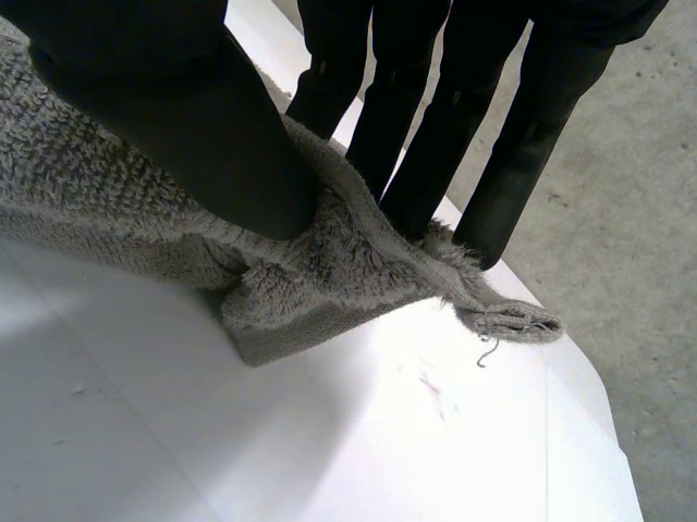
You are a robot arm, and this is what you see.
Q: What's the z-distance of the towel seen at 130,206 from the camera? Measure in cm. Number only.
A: 13.4
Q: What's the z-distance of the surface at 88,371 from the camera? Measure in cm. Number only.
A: 14.3
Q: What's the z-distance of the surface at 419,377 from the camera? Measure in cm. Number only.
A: 27.3
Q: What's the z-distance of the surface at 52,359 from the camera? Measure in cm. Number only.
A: 13.7
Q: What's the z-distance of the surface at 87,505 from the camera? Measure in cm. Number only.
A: 12.1
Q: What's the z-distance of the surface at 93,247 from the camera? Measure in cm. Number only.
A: 15.8
